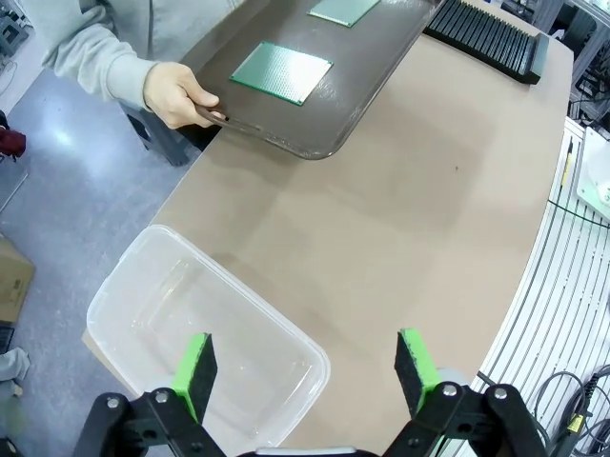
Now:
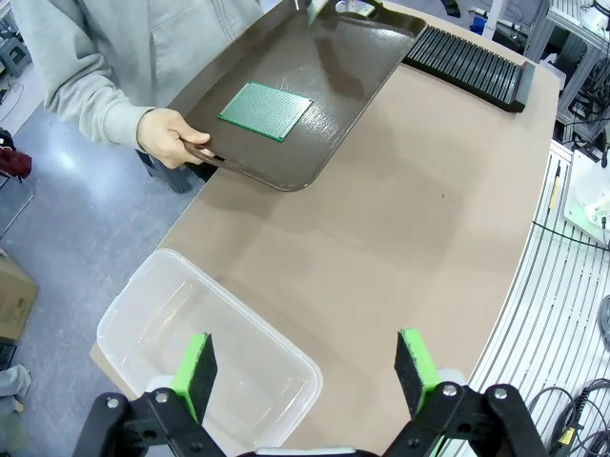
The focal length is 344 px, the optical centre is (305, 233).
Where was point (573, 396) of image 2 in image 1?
[582, 382]
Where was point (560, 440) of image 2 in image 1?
[569, 427]
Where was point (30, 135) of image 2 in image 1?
[24, 113]
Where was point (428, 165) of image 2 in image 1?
[440, 135]
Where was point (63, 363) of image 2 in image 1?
[61, 344]
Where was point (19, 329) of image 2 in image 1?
[16, 311]
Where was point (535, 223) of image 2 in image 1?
[548, 200]
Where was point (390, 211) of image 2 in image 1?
[400, 183]
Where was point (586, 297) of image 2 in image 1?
[598, 279]
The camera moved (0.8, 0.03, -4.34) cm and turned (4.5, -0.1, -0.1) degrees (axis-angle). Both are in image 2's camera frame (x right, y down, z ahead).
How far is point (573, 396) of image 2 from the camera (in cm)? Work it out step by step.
Same point in image 1: (582, 382)
Lens distortion: too large to triangulate
Depth by eye ~ 54.5 cm
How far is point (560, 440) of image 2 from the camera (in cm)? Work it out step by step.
Same point in image 1: (569, 427)
Lens distortion: too large to triangulate
Depth by eye ~ 48.1 cm
